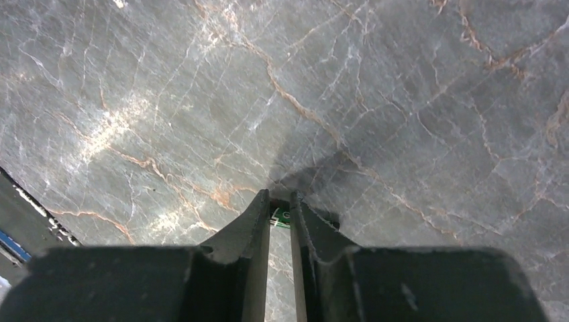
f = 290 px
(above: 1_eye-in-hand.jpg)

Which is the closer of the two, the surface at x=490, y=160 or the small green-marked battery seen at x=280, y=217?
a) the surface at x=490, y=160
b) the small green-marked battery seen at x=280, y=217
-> a
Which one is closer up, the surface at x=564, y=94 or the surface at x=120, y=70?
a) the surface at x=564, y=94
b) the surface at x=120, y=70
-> a
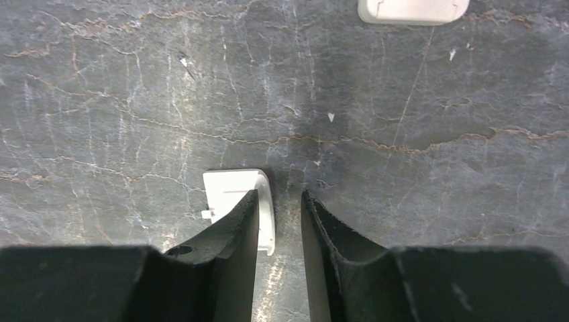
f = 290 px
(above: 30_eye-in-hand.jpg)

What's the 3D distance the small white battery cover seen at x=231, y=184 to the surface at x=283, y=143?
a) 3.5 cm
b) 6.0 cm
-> a
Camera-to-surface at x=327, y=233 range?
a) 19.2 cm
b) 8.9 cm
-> b
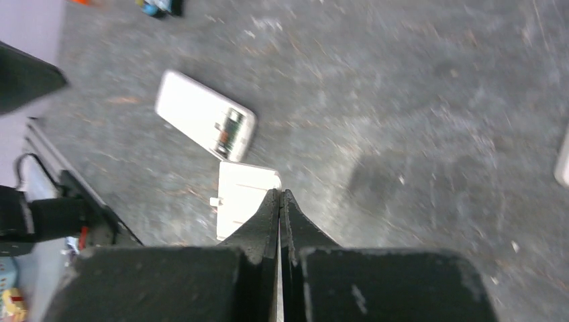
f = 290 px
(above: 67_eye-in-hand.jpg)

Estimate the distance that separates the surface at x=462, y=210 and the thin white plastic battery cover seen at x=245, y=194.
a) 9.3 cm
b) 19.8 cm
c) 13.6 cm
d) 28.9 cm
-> c
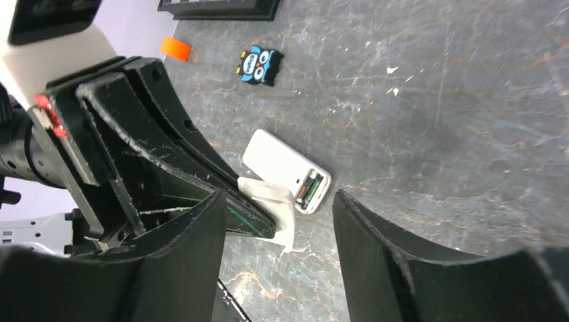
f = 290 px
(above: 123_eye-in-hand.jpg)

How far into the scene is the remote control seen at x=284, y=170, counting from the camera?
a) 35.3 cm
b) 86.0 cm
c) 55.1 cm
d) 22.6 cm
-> a
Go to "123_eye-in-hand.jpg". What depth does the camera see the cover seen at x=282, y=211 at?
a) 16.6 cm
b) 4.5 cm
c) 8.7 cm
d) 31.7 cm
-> a
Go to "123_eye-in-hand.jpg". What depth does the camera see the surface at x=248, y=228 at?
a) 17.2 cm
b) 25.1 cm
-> a
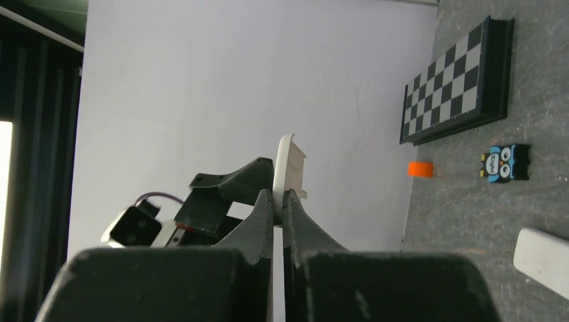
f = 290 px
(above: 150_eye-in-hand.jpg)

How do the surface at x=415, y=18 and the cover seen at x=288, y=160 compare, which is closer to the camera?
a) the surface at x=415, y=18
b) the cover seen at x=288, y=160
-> b
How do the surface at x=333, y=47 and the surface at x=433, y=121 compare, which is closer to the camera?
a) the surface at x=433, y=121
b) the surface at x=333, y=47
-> a
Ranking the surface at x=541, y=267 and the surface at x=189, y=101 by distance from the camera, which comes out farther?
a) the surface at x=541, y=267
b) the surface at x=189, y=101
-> b
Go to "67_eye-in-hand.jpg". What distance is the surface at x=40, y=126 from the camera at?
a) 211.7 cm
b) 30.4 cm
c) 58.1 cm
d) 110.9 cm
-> c
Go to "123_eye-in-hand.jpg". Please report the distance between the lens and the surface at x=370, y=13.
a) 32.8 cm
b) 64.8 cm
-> a
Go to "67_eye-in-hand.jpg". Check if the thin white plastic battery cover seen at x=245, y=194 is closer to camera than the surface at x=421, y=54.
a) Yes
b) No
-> a
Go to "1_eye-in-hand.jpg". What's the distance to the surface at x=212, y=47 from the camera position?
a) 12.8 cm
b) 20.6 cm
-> a
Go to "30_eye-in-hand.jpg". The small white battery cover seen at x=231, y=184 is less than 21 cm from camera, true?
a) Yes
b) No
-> a
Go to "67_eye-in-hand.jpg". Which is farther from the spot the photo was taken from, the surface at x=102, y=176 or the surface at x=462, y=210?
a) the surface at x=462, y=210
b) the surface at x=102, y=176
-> b
